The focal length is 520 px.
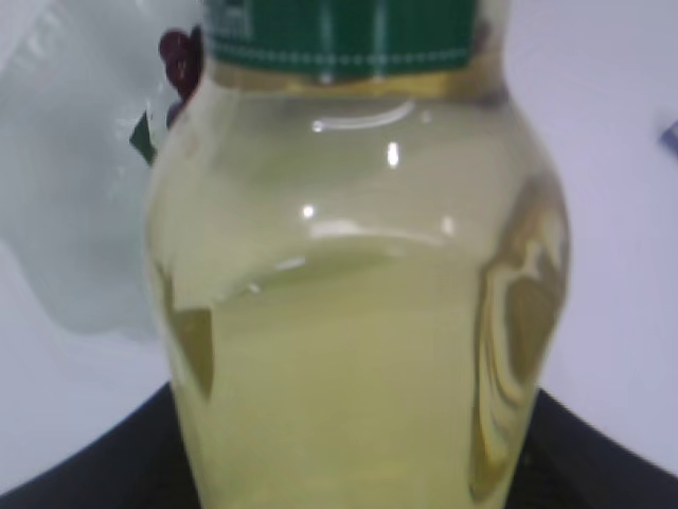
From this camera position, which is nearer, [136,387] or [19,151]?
[136,387]

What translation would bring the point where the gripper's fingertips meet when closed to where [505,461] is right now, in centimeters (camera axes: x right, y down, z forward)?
(2.6, 0.6, -3.2)

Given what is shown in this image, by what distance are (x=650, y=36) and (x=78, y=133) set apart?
33.7 centimetres

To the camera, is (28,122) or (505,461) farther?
(28,122)

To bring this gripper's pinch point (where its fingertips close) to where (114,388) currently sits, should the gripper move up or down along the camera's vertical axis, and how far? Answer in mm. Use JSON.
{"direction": "down", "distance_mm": 49}

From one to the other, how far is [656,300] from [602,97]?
0.12 m

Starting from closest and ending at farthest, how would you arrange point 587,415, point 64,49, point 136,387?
point 587,415 → point 136,387 → point 64,49

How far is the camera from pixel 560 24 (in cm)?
31.0

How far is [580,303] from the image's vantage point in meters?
0.27

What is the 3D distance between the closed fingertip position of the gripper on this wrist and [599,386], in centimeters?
19.3

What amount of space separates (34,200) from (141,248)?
0.07 m

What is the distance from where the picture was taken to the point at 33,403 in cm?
28.1

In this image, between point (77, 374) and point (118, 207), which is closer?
point (77, 374)

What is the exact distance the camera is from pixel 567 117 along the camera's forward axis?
296 mm

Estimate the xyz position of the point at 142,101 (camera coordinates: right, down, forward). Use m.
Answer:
(-0.120, -0.082, 0.319)

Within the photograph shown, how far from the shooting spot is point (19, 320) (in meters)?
0.29

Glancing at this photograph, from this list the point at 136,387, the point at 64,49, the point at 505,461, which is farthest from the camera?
the point at 64,49

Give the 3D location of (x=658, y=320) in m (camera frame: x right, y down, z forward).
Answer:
(0.161, 0.042, 0.265)

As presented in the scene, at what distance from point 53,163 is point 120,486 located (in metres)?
0.28

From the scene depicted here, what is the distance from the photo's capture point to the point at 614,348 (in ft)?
0.87

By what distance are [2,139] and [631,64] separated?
14.09 inches

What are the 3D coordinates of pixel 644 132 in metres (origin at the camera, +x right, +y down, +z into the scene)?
(0.168, -0.058, 0.290)

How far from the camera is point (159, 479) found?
0.227 feet

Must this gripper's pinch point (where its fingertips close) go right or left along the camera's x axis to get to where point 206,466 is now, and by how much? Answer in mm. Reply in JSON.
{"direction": "left", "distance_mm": 25}

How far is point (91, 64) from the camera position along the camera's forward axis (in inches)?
12.11

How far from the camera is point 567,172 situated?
0.29 m

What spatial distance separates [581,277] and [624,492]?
22.9 centimetres
